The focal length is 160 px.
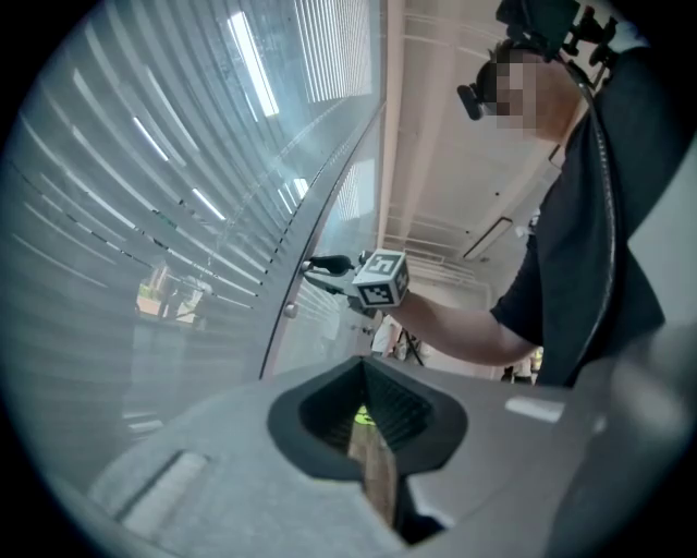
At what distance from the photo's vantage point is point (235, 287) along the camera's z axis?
0.218 metres

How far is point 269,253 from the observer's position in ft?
0.913

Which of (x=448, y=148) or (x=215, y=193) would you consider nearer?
(x=215, y=193)

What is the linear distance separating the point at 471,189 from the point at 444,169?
1.739 ft

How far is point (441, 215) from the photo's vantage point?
2.596 m

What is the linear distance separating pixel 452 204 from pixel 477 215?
51.3 cm

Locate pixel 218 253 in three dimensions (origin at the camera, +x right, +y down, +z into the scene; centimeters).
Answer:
(-17.7, -3.1, 18.2)

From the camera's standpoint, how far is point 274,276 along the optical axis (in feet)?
0.979

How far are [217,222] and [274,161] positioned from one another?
0.154 metres

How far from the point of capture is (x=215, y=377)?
182 mm

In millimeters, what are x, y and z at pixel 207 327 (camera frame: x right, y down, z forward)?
(-194, 69, 175)

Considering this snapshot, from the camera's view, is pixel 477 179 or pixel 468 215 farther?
pixel 468 215

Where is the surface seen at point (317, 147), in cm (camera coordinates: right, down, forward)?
(-8.6, -32.6, 34.9)

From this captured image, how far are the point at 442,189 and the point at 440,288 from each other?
91.42 inches

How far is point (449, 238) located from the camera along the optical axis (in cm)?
301.3

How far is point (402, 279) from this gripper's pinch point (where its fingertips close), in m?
0.170

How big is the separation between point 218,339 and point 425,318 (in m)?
0.345

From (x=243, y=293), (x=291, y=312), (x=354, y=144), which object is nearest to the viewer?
(x=243, y=293)

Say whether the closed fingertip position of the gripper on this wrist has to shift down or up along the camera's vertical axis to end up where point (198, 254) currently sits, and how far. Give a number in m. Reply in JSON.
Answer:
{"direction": "up", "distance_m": 0.080}

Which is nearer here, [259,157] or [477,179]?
[259,157]

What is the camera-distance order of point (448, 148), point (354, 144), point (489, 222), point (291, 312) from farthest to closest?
point (489, 222) > point (448, 148) > point (354, 144) > point (291, 312)

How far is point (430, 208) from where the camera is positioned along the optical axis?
2560 mm

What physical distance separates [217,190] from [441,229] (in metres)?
3.430

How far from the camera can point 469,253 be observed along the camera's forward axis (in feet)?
7.868

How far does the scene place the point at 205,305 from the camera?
0.562ft

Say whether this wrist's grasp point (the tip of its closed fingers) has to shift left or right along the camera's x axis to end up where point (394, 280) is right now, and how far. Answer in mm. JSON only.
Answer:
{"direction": "right", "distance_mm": 55}

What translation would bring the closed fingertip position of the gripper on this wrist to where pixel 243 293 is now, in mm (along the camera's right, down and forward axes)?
(-180, -26, 124)
